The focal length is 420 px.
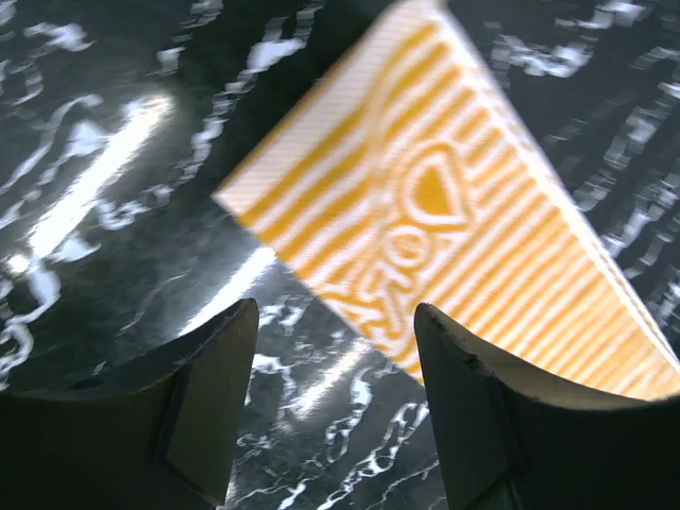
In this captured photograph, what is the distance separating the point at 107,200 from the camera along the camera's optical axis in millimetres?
230

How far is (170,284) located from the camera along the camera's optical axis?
0.254m

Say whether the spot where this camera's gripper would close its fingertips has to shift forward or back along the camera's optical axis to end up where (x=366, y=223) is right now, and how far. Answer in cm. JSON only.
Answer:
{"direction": "forward", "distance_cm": 12.1}

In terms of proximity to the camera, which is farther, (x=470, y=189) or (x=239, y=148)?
(x=470, y=189)

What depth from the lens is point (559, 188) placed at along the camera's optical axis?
0.991 ft

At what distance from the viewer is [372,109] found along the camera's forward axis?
0.812 ft

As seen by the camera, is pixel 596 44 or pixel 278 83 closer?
pixel 278 83

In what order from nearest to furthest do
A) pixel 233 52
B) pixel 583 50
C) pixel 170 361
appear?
1. pixel 170 361
2. pixel 233 52
3. pixel 583 50

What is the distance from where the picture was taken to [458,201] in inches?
11.09

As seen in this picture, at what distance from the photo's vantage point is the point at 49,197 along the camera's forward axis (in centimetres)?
22.2

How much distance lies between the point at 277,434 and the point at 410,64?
0.889 feet

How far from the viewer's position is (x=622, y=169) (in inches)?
12.33

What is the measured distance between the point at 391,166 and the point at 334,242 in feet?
0.199

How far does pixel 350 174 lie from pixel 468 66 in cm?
9.9

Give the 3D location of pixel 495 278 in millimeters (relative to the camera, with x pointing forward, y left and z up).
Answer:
(310, -116, -15)

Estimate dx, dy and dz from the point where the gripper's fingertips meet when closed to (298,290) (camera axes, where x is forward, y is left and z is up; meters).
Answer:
(0.127, 0.027, -0.002)

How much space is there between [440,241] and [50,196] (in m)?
0.237

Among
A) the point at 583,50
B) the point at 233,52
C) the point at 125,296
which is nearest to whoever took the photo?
the point at 233,52

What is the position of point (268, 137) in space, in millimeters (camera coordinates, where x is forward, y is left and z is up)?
(240, 43, 71)

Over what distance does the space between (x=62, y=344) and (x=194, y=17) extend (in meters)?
0.203

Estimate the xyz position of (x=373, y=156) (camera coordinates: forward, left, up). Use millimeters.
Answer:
(257, -20, 63)

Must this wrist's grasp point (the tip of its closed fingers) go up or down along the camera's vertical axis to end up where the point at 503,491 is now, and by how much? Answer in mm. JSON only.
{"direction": "down", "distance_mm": 23}

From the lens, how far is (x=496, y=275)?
0.309 meters

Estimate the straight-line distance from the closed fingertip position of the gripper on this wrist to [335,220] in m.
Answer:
0.123

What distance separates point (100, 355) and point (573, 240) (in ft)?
1.129

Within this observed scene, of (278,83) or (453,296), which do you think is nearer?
(278,83)

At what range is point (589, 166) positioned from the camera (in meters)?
0.304
